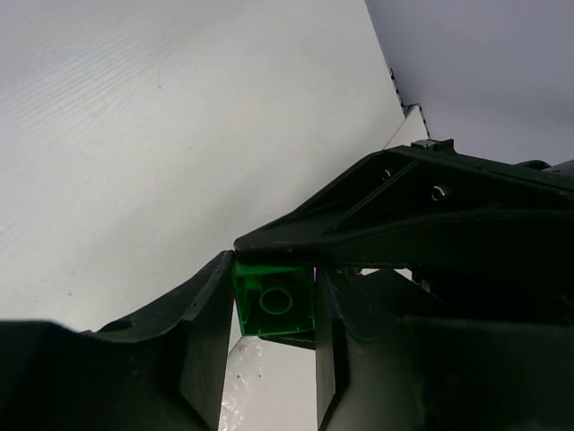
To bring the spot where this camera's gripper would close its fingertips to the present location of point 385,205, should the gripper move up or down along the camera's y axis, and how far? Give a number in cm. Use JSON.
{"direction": "up", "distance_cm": 2.3}

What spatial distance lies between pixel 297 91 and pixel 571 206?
0.423 meters

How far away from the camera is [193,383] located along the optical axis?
0.084 meters

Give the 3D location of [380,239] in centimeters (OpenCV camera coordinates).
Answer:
(3.1, 0.6, 11.3)

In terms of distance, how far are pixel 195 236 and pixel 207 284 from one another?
294 mm

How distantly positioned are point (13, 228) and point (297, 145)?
1.087ft

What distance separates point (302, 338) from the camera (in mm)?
144

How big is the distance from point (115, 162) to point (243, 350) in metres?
0.275

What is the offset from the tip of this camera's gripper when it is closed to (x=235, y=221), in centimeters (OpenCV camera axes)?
(-5.2, -1.7, 27.5)

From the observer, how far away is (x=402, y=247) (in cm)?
11.1

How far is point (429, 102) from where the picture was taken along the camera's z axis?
0.676 meters

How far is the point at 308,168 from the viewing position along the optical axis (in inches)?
19.69

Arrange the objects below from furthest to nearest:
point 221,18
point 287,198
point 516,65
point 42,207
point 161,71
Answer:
point 516,65 → point 287,198 → point 221,18 → point 161,71 → point 42,207

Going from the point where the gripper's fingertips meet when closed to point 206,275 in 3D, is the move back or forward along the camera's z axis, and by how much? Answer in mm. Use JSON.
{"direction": "back", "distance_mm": 35}

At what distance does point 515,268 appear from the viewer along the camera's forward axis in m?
0.096

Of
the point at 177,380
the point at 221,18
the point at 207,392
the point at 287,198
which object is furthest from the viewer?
the point at 287,198

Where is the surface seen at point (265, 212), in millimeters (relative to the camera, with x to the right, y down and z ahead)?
(-24, -11, 454)

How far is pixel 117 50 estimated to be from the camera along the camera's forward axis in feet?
1.047

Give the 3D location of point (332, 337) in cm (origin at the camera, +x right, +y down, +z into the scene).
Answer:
(1.0, 2.4, 7.3)

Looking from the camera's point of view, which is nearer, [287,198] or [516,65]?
[287,198]

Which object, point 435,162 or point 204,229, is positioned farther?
point 204,229

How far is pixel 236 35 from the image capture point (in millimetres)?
402

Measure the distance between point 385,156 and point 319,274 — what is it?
0.065m

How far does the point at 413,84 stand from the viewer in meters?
0.666

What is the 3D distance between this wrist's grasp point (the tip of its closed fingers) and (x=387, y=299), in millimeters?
53

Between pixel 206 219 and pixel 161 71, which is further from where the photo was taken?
pixel 206 219
